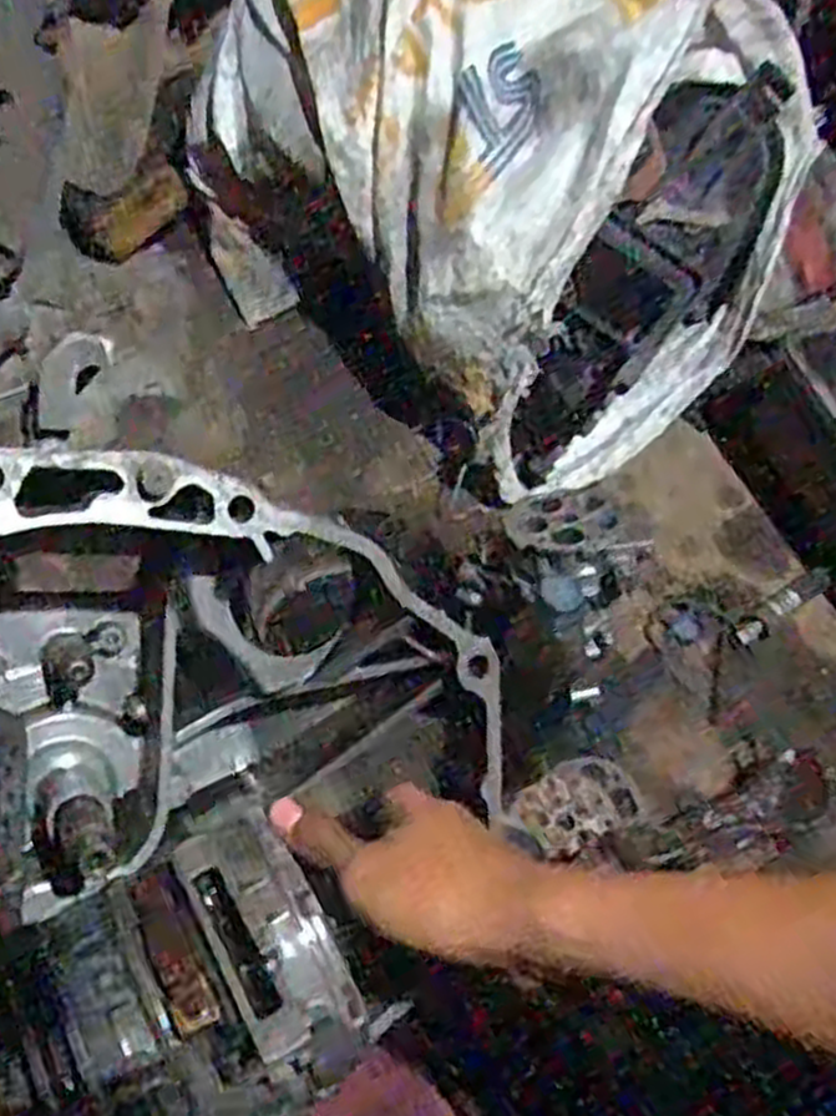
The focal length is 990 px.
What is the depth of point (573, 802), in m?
0.85
